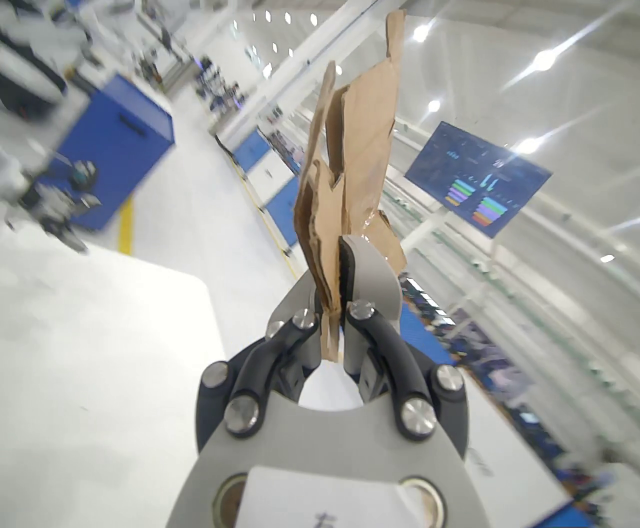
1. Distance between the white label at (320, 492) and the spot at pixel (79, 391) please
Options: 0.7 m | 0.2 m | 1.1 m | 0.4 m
0.7 m
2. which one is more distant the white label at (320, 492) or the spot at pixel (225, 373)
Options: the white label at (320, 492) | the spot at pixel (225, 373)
the spot at pixel (225, 373)
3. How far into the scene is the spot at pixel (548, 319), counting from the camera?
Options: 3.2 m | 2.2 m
3.2 m
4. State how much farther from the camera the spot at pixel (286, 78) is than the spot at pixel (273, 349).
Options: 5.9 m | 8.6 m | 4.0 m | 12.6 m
4.0 m
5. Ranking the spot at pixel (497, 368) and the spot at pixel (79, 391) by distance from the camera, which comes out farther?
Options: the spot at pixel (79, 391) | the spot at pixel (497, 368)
the spot at pixel (497, 368)
